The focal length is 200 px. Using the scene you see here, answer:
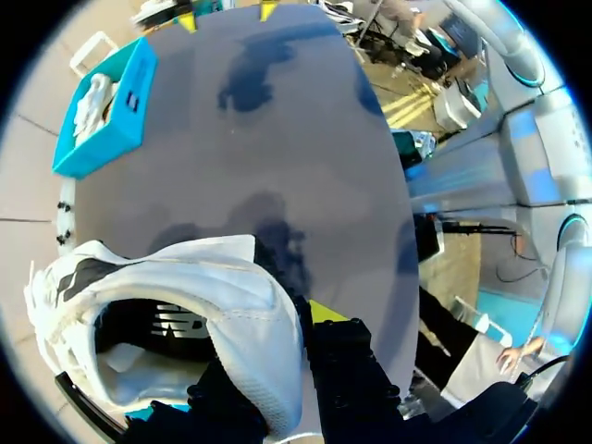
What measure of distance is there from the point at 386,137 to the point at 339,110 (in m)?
0.140

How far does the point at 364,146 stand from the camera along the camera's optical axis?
422 millimetres

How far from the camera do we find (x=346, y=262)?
0.410 m

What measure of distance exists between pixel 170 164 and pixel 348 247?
0.441m

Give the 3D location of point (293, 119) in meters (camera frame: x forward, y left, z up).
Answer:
(0.401, 0.002, 0.244)

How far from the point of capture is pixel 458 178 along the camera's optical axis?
472mm

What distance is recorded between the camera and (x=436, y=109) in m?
1.331

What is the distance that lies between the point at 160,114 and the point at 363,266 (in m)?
0.636

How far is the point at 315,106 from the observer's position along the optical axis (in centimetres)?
40.8

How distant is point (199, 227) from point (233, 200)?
0.301 feet

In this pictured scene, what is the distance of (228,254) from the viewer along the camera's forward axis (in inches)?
4.66

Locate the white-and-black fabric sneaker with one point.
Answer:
[185,278]

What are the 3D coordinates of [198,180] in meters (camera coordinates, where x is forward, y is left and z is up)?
(0.372, 0.204, 0.097)

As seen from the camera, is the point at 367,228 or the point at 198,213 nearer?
the point at 198,213

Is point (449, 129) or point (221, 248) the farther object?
point (449, 129)

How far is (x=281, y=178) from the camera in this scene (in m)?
0.395

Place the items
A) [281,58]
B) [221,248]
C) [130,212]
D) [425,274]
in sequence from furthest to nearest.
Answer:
[425,274], [281,58], [130,212], [221,248]

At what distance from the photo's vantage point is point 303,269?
15.67 inches
